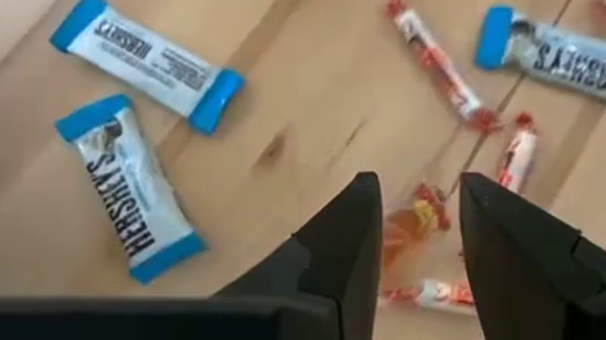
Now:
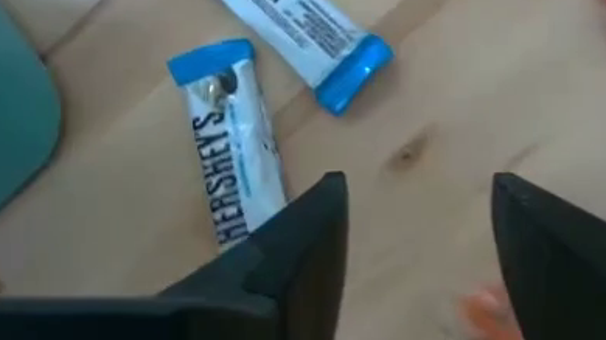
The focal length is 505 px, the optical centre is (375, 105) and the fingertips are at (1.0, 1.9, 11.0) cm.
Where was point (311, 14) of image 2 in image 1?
[174, 62]
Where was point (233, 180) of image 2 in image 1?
[133, 202]
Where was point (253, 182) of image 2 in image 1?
[150, 199]
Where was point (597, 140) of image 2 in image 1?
[404, 107]
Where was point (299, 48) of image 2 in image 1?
[169, 90]
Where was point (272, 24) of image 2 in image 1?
[143, 75]
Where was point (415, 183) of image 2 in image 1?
[282, 172]
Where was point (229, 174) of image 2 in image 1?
[128, 198]
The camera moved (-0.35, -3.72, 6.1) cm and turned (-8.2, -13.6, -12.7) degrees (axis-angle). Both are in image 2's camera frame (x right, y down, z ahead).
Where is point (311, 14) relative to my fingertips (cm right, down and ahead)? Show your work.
Same point in image 1: (174, 62)
Lens distortion: small
Without the rotation = (174, 62) rotated by (8.2, 13.6, 12.7) degrees = (320, -36)
Parallax in y = -36 - 14 = -50 px
Pixels from centre = -36 - 105 = -141 px
Depth = (focal length * move down - pixels from centre * move ahead) / parallax = (505 * (-3.72) - (-141) * 6.1) / (-50) = (-1878.6 - (-860.1)) / (-50) = -1018.5 / (-50) = 20.4 cm
Right of the camera = (x - centre x) * depth / focal length = (311 - 375) * 20.4 / 505 = -2.6 cm
Down from the camera = (y - centre y) * depth / focal length = (14 - 105) * 20.4 / 505 = -3.7 cm
Offset = (right, down, depth) - fingertips = (-2.6, -3.7, 20.4) - (1.0, 1.9, 11.0) = (-3.6, -5.6, 9.4) cm
Between the fingers? no
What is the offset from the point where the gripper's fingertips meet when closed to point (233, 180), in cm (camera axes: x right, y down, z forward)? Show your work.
Same point in image 1: (133, 202)
Lens distortion: small
Without the rotation = (133, 202) rotated by (8.2, 13.6, 12.7) degrees = (262, 86)
Parallax in y = 86 - 180 = -94 px
Pixels from centre = 86 - 105 = -19 px
Depth = (focal length * move down - pixels from centre * move ahead) / parallax = (505 * (-3.72) - (-19) * 6.1) / (-94) = (-1878.6 - (-115.9)) / (-94) = -1762.7 / (-94) = 18.8 cm
Right of the camera = (x - centre x) * depth / focal length = (233 - 375) * 18.8 / 505 = -5.3 cm
Down from the camera = (y - centre y) * depth / focal length = (180 - 105) * 18.8 / 505 = 2.8 cm
Offset = (right, down, depth) - fingertips = (-5.3, 2.8, 18.8) - (1.0, 1.9, 11.0) = (-6.3, 0.9, 7.8) cm
Between the fingers? no
